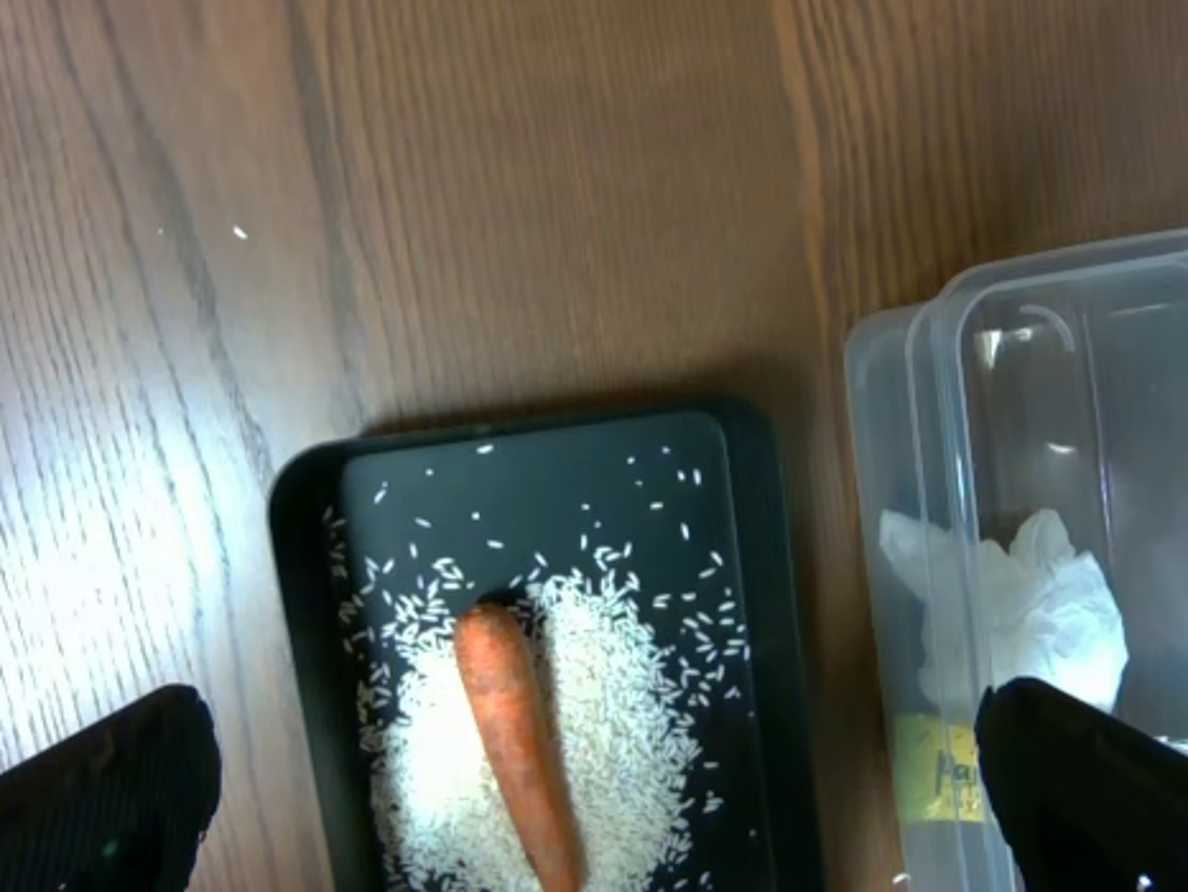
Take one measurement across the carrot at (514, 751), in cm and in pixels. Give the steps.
Real span ≈ 2.6 cm
Edge pixels: (489, 759), (553, 740)
Span in pixels = √((553 - 489)² + (759 - 740)²) = 67 px
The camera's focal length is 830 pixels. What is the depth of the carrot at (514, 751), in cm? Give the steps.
Depth = focal length · real span / span in pixels = 830 · 2.6 / 67 = 32.2 cm
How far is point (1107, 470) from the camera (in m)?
0.363
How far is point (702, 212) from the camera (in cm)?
33.9
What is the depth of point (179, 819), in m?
0.092
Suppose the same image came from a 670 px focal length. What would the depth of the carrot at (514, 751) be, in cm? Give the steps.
Depth = focal length · real span / span in pixels = 670 · 2.6 / 67 = 26.0 cm
